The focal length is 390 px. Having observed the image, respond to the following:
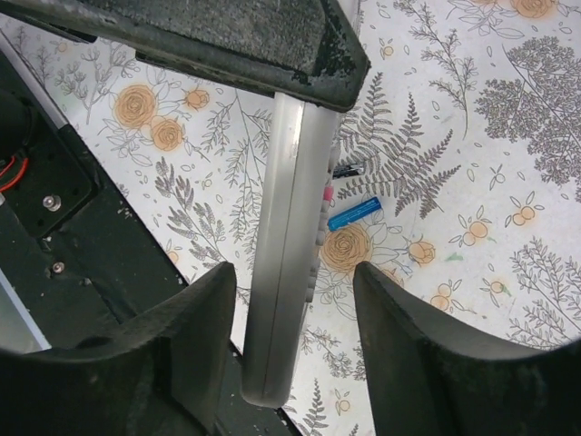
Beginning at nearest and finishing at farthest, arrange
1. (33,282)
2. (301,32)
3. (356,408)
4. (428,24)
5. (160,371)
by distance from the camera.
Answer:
(160,371) → (301,32) → (356,408) → (428,24) → (33,282)

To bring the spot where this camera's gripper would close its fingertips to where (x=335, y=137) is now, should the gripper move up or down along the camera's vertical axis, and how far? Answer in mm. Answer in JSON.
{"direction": "up", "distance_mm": 41}

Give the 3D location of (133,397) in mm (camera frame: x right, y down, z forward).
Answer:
(-22, 26, 55)

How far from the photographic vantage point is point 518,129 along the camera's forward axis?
289mm

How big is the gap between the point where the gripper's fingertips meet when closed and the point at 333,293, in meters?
0.154

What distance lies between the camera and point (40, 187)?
1.100ft

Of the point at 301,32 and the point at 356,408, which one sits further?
the point at 356,408

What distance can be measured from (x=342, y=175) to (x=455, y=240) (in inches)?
3.77

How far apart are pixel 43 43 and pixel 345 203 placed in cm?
31.5

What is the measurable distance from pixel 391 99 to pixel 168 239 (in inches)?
8.27

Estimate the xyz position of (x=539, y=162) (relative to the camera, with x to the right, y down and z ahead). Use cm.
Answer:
(18.3, -4.1, 28.4)

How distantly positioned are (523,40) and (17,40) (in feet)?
1.443

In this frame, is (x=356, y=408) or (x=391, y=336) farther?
(x=356, y=408)

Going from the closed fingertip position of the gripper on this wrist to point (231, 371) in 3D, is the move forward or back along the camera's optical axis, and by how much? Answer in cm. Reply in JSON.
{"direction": "forward", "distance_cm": 15.0}

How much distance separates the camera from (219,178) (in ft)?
1.051

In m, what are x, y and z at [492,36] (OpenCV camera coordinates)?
(0.156, -0.140, 0.301)

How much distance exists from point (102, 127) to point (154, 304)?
160 millimetres

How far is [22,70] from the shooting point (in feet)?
1.190

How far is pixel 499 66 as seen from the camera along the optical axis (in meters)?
0.297

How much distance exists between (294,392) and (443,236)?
0.526 ft

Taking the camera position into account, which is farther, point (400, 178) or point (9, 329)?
point (9, 329)

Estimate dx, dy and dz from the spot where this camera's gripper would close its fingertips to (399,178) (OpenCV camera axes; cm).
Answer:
(8.2, -5.0, 14.9)

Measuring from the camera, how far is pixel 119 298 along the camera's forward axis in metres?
0.319

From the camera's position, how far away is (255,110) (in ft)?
1.058

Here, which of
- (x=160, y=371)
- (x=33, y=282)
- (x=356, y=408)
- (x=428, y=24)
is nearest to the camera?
(x=160, y=371)

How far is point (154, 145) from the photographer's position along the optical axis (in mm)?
333

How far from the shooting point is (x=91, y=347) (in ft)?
0.234
